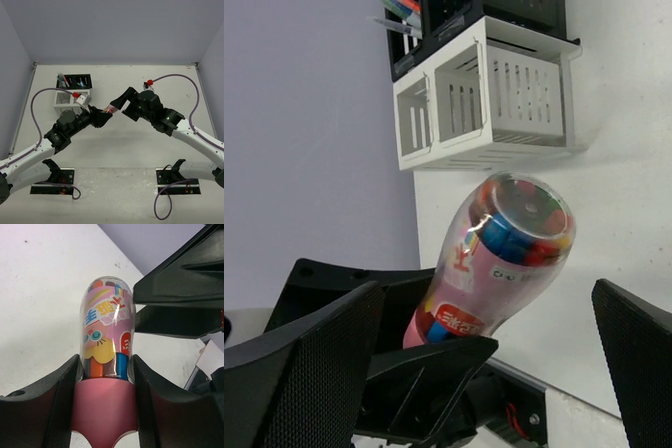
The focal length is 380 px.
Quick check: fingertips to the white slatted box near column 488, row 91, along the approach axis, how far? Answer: About 21.6 centimeters
